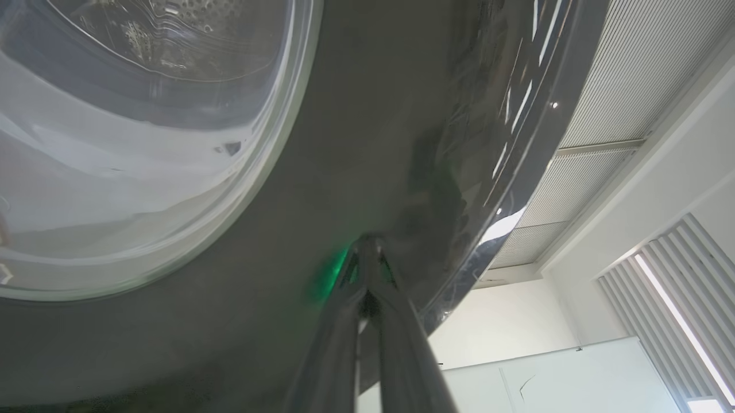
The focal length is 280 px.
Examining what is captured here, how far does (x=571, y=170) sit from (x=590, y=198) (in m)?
0.426

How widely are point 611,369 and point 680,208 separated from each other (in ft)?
3.422

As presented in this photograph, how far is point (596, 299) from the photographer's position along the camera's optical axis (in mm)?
2138

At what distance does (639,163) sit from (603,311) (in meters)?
1.154

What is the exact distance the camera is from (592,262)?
7.049ft

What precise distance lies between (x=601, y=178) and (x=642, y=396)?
1.338m

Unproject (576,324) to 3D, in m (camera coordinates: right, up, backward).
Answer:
(1.761, -1.060, -2.314)

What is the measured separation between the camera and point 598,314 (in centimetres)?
211.0

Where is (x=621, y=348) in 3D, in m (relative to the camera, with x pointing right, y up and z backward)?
(1.206, -0.711, -1.282)

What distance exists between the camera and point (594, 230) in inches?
83.63

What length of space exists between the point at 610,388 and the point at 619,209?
1.236m

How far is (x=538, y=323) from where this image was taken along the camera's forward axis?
2.380 metres

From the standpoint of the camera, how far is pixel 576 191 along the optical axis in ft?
6.625

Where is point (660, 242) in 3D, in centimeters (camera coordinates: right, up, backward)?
(186.9, -27.5, -171.8)

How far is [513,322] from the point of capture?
2419 millimetres

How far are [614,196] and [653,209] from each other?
0.741 feet

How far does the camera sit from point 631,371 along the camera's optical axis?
1.222 meters

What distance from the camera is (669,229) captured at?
1.659m
